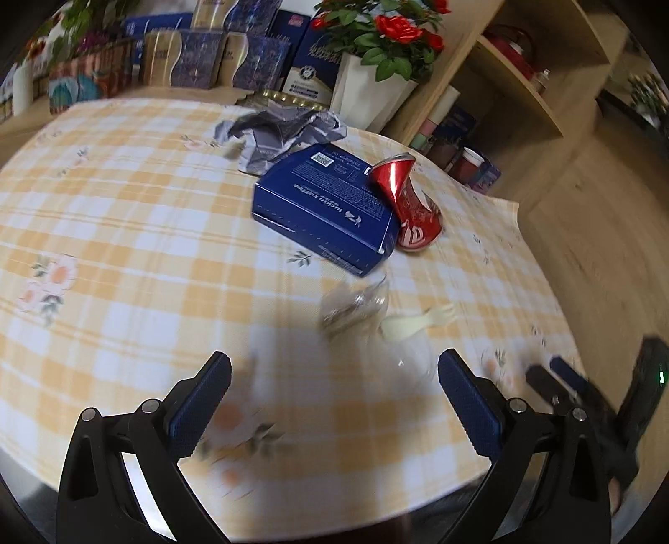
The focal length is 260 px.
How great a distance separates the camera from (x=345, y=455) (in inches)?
5.43

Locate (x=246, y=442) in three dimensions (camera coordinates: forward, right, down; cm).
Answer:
(12.2, -5.0, 9.5)

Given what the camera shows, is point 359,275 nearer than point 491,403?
No

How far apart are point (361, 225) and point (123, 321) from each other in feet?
0.637

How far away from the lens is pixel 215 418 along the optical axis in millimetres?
123

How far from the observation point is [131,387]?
0.356 ft

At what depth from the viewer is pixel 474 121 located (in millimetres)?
680

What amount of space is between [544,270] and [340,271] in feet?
2.382

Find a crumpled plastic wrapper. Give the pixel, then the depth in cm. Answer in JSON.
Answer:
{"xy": [356, 308], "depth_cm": 20.8}

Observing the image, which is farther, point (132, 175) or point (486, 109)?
point (486, 109)

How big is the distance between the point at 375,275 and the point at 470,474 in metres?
0.213

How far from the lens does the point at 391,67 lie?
1.033 ft

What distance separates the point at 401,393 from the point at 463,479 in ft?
0.348

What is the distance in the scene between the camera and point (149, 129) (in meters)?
0.247

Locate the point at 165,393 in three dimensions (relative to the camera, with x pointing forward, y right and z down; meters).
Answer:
(0.118, -0.099, 0.068)

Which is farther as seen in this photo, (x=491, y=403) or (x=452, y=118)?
(x=452, y=118)

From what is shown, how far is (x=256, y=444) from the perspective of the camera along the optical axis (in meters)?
0.124

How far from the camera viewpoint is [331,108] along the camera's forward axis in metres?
0.492
